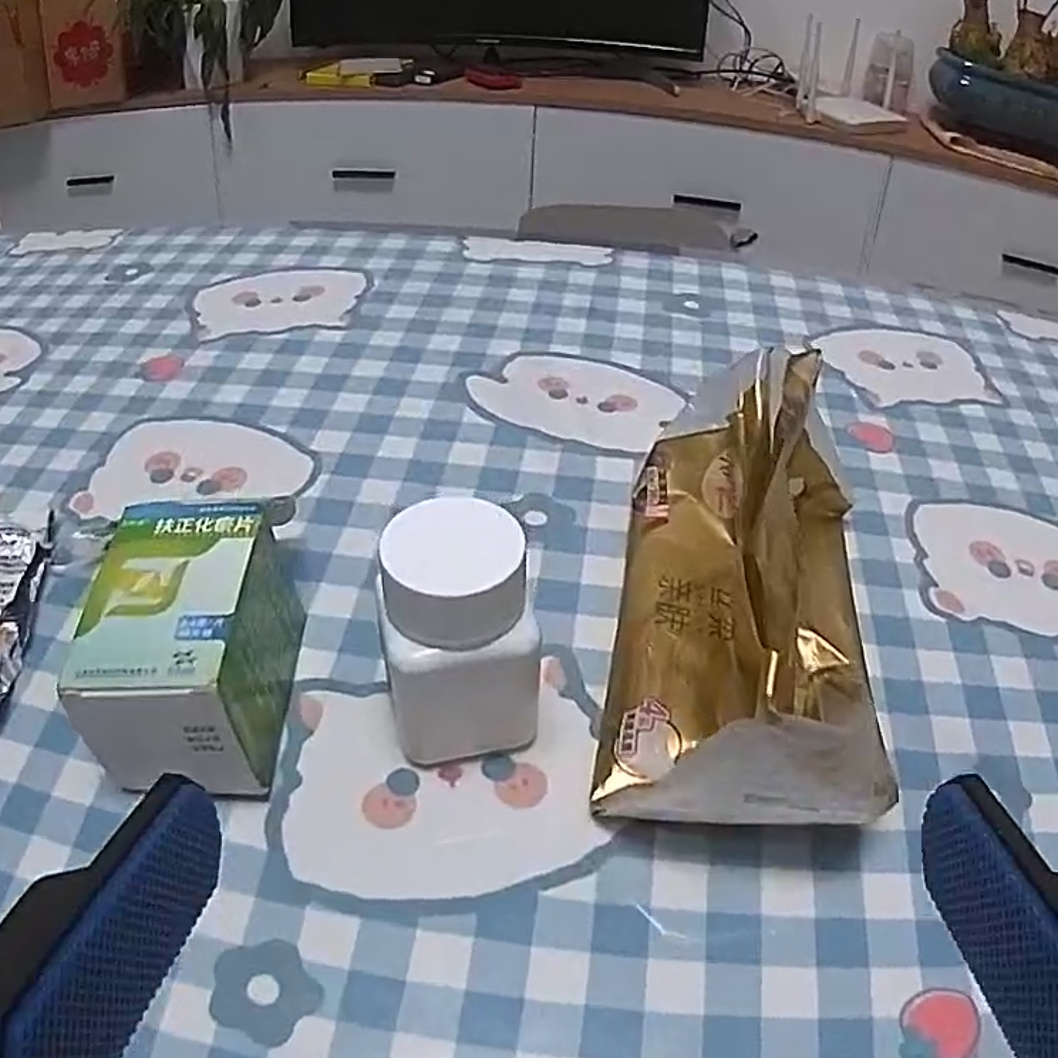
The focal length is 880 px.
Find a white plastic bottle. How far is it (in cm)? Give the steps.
Position in the image: (451, 559)
Edges: (383, 640), (533, 616)
Apparent span = sqrt((533 - 383)**2 + (640 - 616)**2) = 152 px
Physical span ~ 3.9 cm
Distance from the camera = focal length * physical span / apparent span = 880 * 3.9 / 152 = 22.6 cm
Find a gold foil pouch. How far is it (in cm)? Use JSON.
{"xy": [711, 514], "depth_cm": 31.5}
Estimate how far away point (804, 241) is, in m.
1.365
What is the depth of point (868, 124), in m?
1.244
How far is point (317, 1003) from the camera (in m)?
0.191
